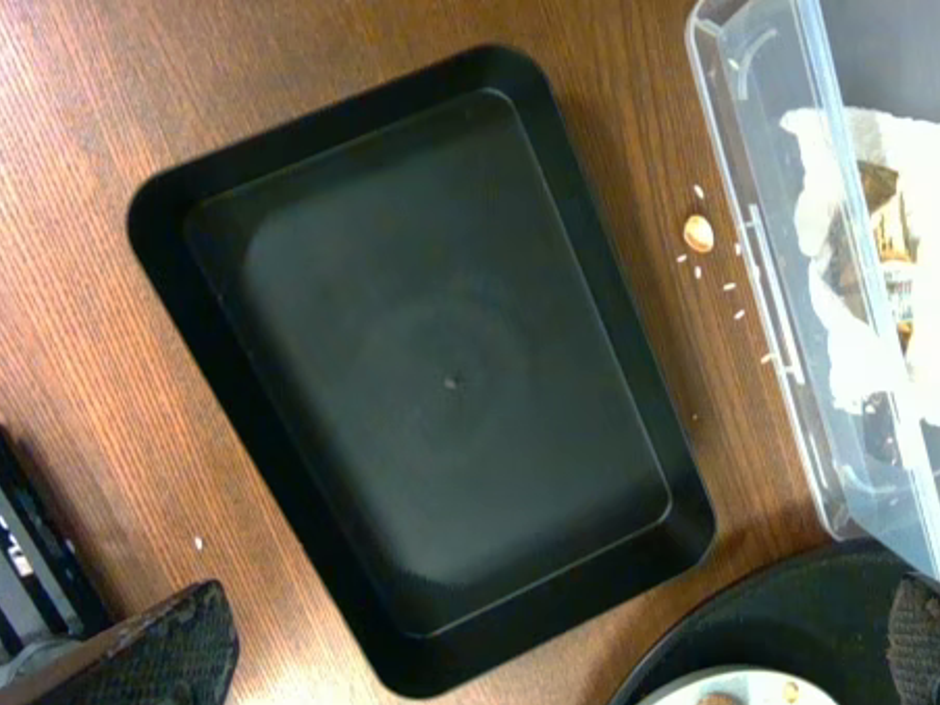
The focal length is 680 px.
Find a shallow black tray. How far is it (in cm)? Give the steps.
Location: (373, 250)
Edge pixels: (319, 113), (533, 646)
Apparent size = sqrt((533 - 319)^2 + (646 - 113)^2) = 574 px
True size ≈ 28.3 cm
Distance from the camera = focal length * true size / apparent size = 680 * 28.3 / 574 = 33.5 cm
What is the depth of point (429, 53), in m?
0.319
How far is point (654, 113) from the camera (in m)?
0.347
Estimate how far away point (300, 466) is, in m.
0.340
